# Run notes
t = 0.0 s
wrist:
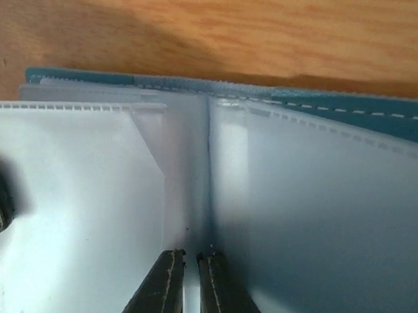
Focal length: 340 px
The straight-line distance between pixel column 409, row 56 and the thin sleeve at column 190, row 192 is 5.5 centimetres.
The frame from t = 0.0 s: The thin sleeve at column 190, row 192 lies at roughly 8.7 centimetres from the camera.
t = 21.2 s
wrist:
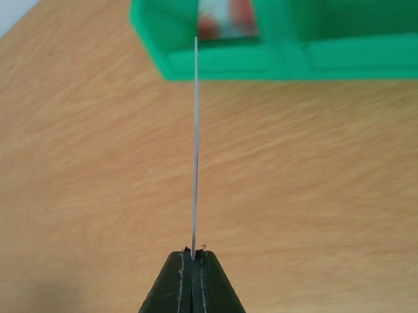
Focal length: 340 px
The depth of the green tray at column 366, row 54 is 20.5 centimetres.
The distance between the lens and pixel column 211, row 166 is 31.6 centimetres.
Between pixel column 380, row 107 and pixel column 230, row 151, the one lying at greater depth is pixel column 230, row 151.
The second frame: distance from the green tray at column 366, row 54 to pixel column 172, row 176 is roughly 20.5 centimetres
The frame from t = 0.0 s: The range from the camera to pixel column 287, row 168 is 7.4 centimetres.
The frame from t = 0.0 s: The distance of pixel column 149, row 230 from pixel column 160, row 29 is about 5.4 centimetres.
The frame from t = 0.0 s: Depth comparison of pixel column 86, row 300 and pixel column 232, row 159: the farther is pixel column 86, row 300.
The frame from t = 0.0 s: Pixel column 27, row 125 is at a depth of 9.4 centimetres.
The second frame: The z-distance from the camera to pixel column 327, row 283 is 25.6 centimetres.
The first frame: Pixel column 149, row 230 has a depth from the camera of 9.4 centimetres.
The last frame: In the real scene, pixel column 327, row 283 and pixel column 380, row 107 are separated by 13.0 centimetres, point to point.
